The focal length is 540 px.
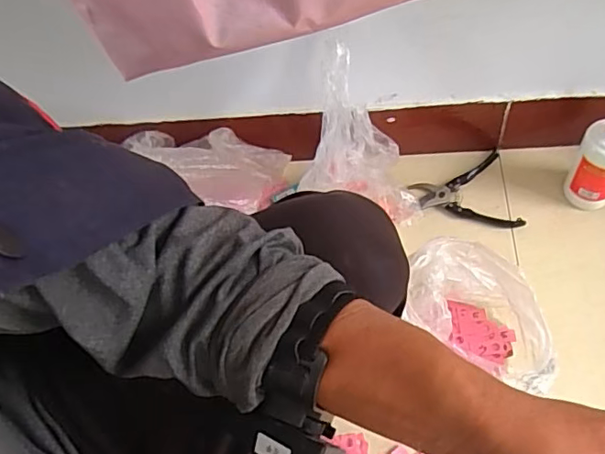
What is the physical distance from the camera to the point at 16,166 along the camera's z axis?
0.761 feet

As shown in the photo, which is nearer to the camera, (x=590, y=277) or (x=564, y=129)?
(x=590, y=277)

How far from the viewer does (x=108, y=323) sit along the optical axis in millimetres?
324

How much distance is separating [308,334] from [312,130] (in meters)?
0.650

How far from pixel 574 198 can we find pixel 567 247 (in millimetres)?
93

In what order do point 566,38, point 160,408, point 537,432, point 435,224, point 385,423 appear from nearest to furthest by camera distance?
1. point 537,432
2. point 385,423
3. point 160,408
4. point 566,38
5. point 435,224

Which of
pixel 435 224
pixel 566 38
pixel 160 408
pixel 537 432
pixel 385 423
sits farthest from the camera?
pixel 435 224

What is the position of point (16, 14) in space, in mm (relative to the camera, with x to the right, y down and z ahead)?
(-335, -254, 700)

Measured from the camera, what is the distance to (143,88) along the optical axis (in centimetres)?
83.7

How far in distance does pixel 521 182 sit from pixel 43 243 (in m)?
0.827

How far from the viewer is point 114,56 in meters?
0.474

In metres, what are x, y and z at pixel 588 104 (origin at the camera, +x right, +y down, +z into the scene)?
(0.501, -0.216, 0.881)

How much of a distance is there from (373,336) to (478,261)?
46.2cm

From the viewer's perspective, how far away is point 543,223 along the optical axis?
85.1cm

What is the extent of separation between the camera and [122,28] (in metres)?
0.443

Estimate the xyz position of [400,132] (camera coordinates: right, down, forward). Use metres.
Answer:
(0.177, -0.168, 0.940)

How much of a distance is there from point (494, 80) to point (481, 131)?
4.75 inches

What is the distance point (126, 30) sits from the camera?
0.443 meters

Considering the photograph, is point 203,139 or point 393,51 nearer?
point 393,51

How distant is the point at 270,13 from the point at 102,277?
25.6 centimetres

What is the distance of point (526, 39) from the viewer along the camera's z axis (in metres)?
0.752

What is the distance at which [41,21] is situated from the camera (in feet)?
2.315

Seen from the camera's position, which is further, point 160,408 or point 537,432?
point 160,408
